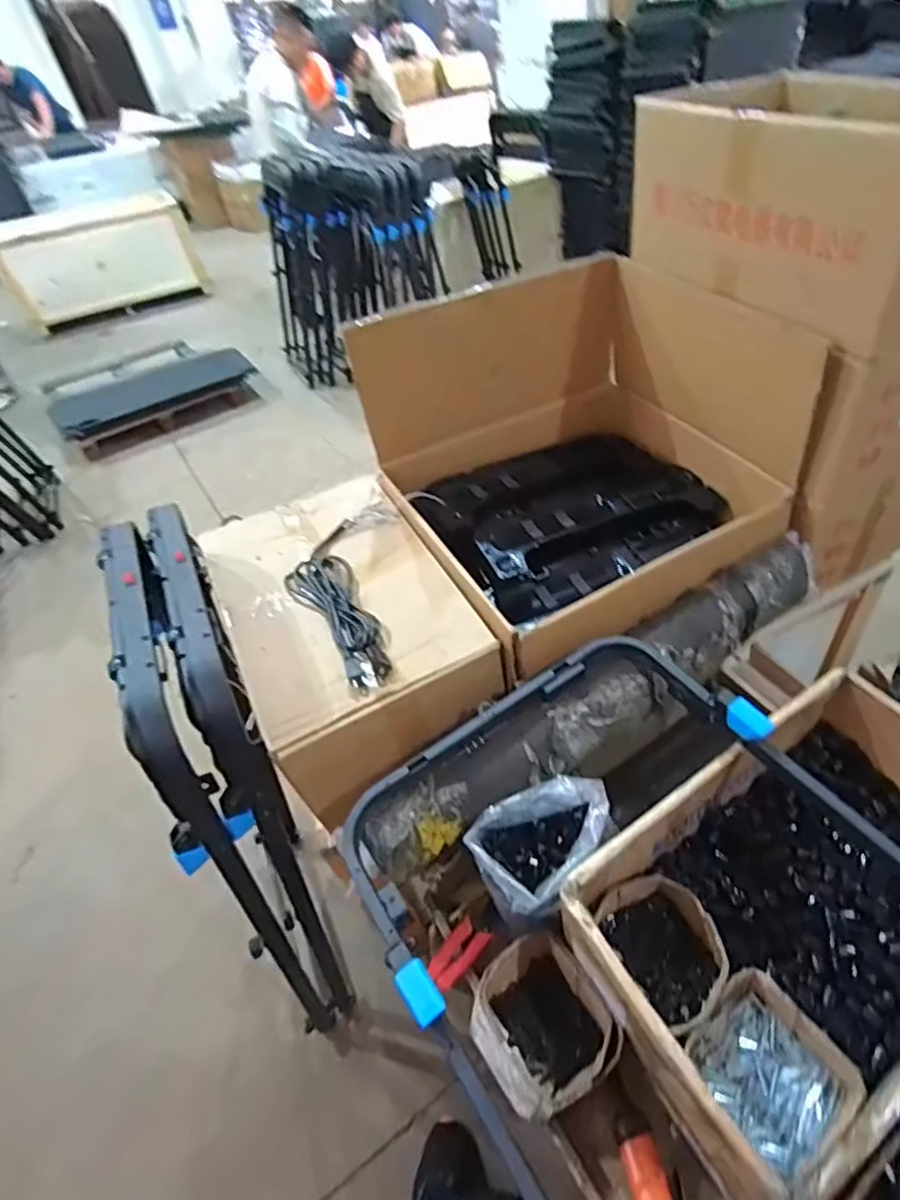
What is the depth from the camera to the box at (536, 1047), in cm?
74.1
